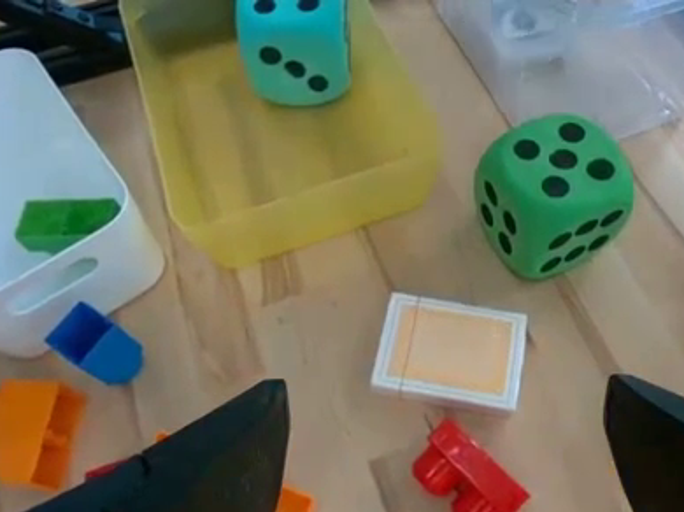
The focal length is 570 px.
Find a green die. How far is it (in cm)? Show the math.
Pixel: (555, 186)
Endpoints: (487, 236), (618, 148)
Span in pixels = √((618 − 487)² + (236 − 148)²) = 158 px
Actual span ≈ 10.1 cm
Depth = focal length × actual span ÷ span in pixels = 570 × 10.1 ÷ 158 = 36.4 cm
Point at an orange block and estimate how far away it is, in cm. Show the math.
Pixel: (25, 412)
Endpoints: (17, 483), (32, 381)
Span in pixels = √((32 − 17)² + (483 − 381)²) = 103 px
Actual span ≈ 6.1 cm
Depth = focal length × actual span ÷ span in pixels = 570 × 6.1 ÷ 103 = 33.8 cm
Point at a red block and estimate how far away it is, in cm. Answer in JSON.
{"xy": [456, 467], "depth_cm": 32.2}
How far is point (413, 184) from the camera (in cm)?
40.3
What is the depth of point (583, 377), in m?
0.374
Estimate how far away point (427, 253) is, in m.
0.419
